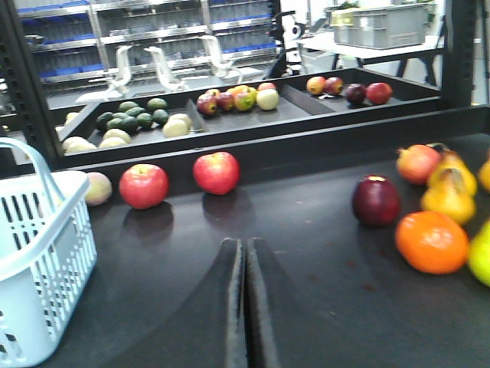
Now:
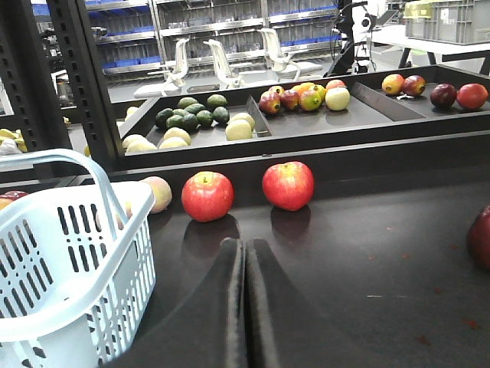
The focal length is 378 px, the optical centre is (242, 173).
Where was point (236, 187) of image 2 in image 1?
[172, 178]
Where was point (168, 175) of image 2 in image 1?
[107, 171]
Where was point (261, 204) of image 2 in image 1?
[195, 191]
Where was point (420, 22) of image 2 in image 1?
[345, 29]
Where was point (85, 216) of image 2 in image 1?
[27, 204]
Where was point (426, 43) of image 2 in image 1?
[351, 48]
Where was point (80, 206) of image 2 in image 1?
[23, 195]
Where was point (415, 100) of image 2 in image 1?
[335, 99]
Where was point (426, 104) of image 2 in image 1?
[343, 102]
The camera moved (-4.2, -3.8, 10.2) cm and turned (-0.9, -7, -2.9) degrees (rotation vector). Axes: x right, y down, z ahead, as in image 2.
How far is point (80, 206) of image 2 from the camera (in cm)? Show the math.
Same point in image 1: (23, 195)
Lens distortion: small
Corrected for the turn = (23, 195) rotated by (0.9, 7, 2.9) degrees = (80, 179)
Shift in y = 179 − 206 = -27 px
Pixels from centre = 179 − 173 = 6 px
Depth = (focal length × move down − pixels from centre × move ahead) ÷ shift = (378 × (-3.8) − 6 × 10.2) ÷ (-27) = (-1436.4 − 61.2) ÷ (-27) = -1497.6 ÷ (-27) = 55.5 cm
